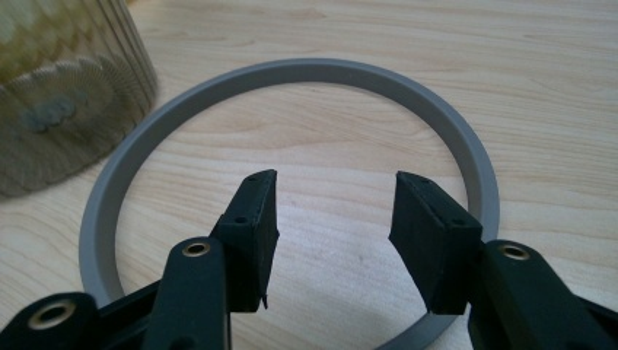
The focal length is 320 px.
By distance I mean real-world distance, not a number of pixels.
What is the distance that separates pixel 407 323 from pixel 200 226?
0.359 ft

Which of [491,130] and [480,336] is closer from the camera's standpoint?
[480,336]

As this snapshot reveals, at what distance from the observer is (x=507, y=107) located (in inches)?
7.95

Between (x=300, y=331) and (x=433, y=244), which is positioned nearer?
(x=433, y=244)

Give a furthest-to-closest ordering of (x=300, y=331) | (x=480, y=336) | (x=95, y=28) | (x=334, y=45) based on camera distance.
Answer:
(x=334, y=45) → (x=95, y=28) → (x=300, y=331) → (x=480, y=336)

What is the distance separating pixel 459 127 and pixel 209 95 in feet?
0.551

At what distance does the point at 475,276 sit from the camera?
0.071 m

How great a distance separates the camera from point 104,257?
0.151 m

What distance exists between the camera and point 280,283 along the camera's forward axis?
0.467 feet

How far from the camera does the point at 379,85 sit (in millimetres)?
220

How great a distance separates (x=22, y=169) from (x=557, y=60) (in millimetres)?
359

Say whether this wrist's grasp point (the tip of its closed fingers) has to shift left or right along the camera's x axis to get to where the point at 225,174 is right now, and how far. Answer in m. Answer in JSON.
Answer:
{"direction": "left", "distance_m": 0.058}

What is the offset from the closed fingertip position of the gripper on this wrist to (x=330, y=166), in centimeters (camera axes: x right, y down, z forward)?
(0.4, -1.1, 7.2)

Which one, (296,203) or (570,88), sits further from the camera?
(570,88)

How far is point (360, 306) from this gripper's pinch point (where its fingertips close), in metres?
0.054

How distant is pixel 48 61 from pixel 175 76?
0.106 m

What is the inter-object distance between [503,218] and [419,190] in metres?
0.092

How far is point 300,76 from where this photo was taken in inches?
9.42

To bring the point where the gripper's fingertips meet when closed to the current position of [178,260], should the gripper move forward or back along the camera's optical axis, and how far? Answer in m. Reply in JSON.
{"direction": "back", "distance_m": 0.050}

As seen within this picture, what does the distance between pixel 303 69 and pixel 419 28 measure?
120 mm

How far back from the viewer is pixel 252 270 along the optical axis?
7.2 cm

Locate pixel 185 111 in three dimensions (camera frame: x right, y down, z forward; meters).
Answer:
(-0.086, -0.045, 0.222)

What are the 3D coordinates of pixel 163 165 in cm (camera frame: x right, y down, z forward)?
(-9.1, -0.6, 19.9)

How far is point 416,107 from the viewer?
0.203 meters

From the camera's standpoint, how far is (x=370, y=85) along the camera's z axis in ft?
0.735

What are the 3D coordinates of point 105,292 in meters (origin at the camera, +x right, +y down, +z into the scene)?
(-0.079, 0.046, 0.123)

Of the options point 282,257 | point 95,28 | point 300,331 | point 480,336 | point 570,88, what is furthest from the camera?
point 570,88
